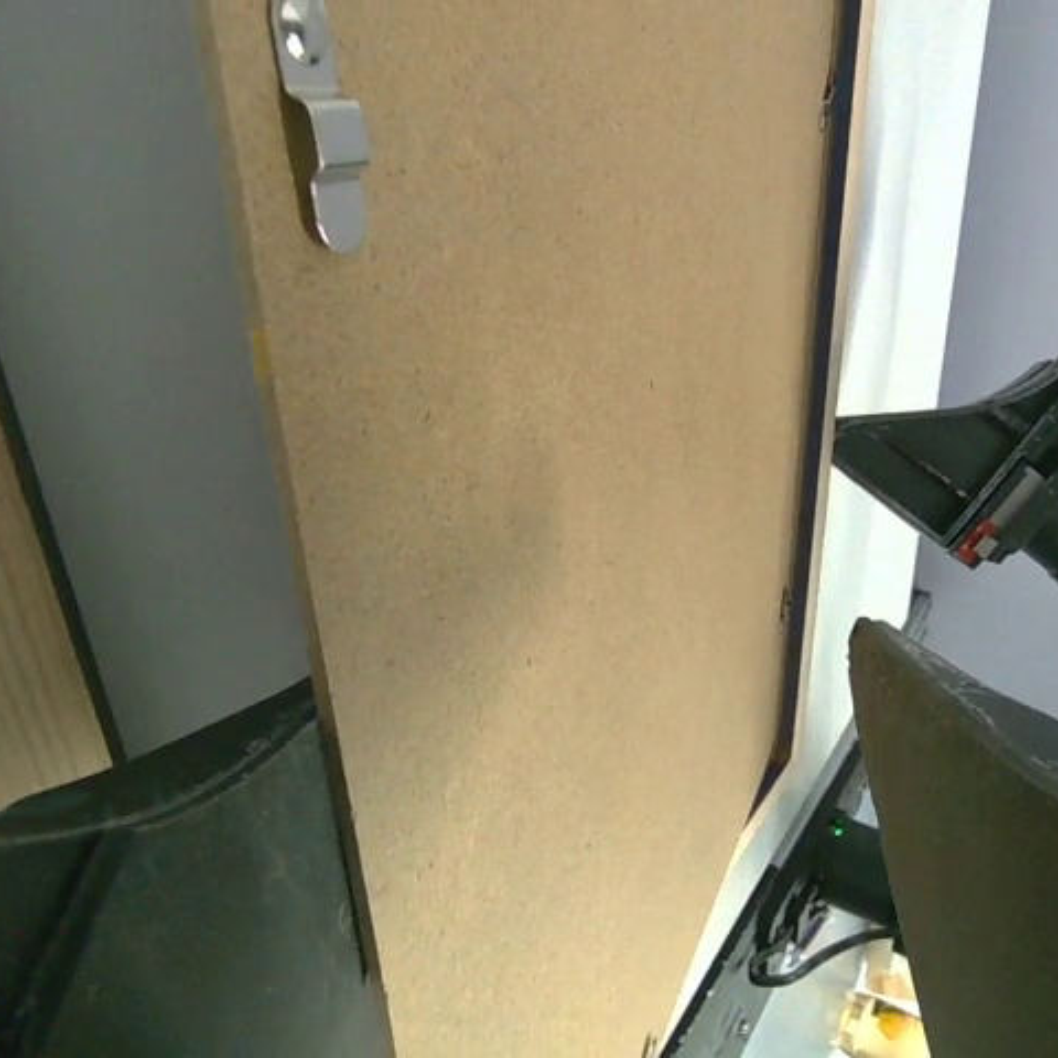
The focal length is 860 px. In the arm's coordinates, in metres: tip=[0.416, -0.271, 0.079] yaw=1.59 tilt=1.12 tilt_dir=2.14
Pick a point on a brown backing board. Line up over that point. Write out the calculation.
Brown backing board: at (536, 397)
Going straight down, the gripper lands at: (556, 601)
Error right in the picture ≈ -0.004 m
Error up in the picture ≈ 0.039 m
Picture right, in the arm's axes = (cos(yaw), sin(yaw)) = (cos(1.59), sin(1.59)) = (-0.019, 1.000)
Picture up, in the arm's axes = (-sin(yaw), cos(yaw)) = (-1.000, -0.019)
Move = error right × picture right + error up × picture up = -0.004 × (-0.019, 1.000) + 0.039 × (-1.000, -0.019) = (-0.039, -0.005) m
New position = tip + move = (0.416, -0.271) + (-0.039, -0.005) = (0.377, -0.276) m
Distance to move = √((-0.039)² + (-0.005)²) = 0.039 m
Already lined up (within 0.02 m)? 0.039 ≥ 0.02, so no
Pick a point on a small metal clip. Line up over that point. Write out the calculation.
Small metal clip: at (336, 126)
Going straight down, the gripper lands at: (556, 601)
Error right in the picture ≈ -0.046 m
Error up in the picture ≈ 0.078 m
Picture right, in the arm's axes = (cos(yaw), sin(yaw)) = (cos(1.59), sin(1.59)) = (-0.019, 1.000)
Picture up, in the arm's axes = (-sin(yaw), cos(yaw)) = (-1.000, -0.019)
Move = error right × picture right + error up × picture up = -0.046 × (-0.019, 1.000) + 0.078 × (-1.000, -0.019) = (-0.077, -0.047) m
New position = tip + move = (0.416, -0.271) + (-0.077, -0.047) = (0.339, -0.318) m
Distance to move = √((-0.077)² + (-0.047)²) = 0.090 m
Already lined up (within 0.02 m)? 0.090 ≥ 0.02, so no
